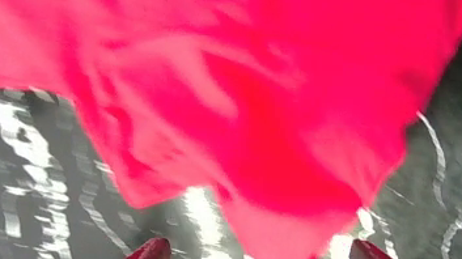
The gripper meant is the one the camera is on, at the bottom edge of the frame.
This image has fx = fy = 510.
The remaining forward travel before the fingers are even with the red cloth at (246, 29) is 11 cm.
